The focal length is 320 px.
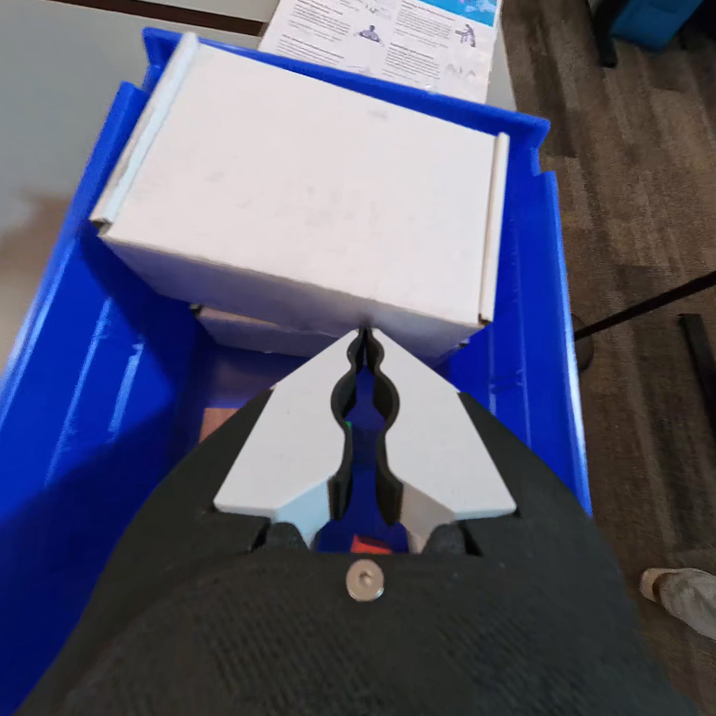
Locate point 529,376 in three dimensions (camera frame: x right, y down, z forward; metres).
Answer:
(0.086, 0.009, 0.159)

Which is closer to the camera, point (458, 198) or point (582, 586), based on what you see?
point (582, 586)

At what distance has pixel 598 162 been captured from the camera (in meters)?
1.350

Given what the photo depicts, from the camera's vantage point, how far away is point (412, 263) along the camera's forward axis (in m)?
0.132

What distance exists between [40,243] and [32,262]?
0.015 metres

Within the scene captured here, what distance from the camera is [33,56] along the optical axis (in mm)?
264

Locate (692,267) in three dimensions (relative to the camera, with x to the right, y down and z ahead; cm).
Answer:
(137.0, -36.8, 126.9)

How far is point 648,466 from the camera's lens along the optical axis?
1022 mm

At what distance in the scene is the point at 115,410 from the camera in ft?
0.510

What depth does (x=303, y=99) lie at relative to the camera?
146mm

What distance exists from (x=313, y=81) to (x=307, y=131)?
2.9 cm

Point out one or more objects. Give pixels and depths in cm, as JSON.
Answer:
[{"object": "printed sheet", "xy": [399, 24], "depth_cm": 33.0}, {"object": "blue bin", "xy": [87, 390], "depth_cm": 13.8}, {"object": "closed white mailer box", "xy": [303, 196], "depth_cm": 13.3}, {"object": "grey table", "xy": [46, 100], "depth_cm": 25.5}, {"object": "shoe", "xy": [697, 610], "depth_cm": 78.5}]

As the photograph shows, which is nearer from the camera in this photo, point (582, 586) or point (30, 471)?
point (582, 586)

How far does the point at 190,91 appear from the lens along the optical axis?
138 mm

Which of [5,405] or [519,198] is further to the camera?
[519,198]

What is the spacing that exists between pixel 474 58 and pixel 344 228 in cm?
35.3

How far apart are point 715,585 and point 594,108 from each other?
1.842 meters

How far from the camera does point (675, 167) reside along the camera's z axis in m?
1.408
